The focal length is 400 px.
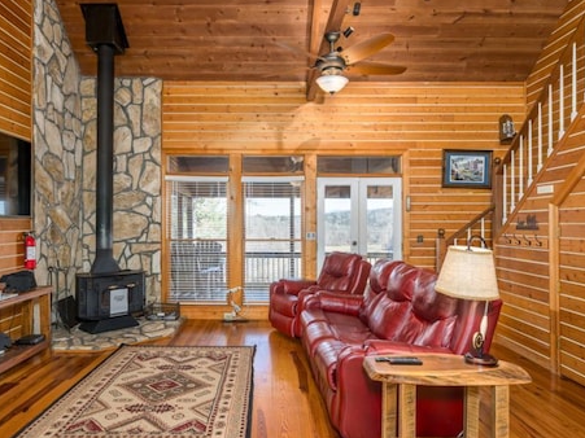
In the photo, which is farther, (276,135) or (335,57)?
(276,135)

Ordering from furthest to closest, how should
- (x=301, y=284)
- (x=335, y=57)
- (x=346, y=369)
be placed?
(x=301, y=284) → (x=335, y=57) → (x=346, y=369)

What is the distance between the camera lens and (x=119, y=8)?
188 inches

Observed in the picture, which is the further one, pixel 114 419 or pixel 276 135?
pixel 276 135

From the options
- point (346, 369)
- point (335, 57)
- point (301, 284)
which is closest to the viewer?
point (346, 369)

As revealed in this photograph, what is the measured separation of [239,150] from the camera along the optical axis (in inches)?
226

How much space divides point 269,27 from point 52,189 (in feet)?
10.9

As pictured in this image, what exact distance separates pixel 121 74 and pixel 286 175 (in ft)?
8.96

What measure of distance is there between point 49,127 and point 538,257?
17.9ft

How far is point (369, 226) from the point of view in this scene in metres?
5.92

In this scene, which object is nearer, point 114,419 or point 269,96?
point 114,419

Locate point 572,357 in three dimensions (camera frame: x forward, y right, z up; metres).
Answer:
(3.61, 2.37, -1.18)

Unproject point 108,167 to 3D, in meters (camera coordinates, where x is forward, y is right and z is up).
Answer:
(5.01, -2.35, 0.65)

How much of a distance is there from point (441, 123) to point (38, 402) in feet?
18.7

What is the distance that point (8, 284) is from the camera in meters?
3.48

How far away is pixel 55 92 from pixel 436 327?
193 inches

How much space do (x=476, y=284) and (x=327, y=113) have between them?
4.21 m

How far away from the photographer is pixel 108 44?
4834mm

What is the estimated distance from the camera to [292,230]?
230 inches

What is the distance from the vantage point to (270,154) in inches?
227

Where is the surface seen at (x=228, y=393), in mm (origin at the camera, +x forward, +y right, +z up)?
(3144, -506, -1368)

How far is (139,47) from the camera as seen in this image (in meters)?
5.20

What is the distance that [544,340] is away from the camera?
155 inches
